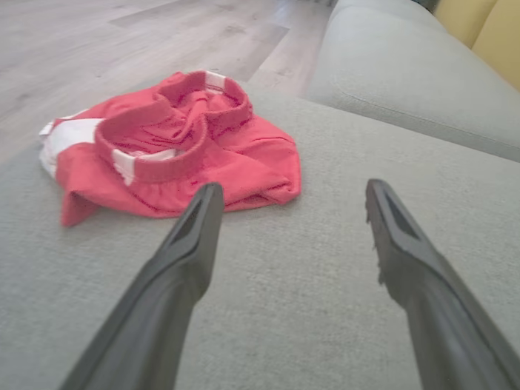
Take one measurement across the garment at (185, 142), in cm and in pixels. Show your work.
True span ≈ 20.0 cm
Endpoints: (40, 156), (286, 134)
Span in pixels = sqrt((286 - 40)^2 + (156 - 134)^2) = 247 px
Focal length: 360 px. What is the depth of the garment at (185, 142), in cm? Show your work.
Distance = focal length * true span / span in pixels = 360 * 20.0 / 247 = 29.1 cm
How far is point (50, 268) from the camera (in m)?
0.21
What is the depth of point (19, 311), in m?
0.19
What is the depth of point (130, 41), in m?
1.52
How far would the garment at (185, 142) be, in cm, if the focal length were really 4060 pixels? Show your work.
Distance = focal length * true span / span in pixels = 4060 * 20.0 / 247 = 328.7 cm
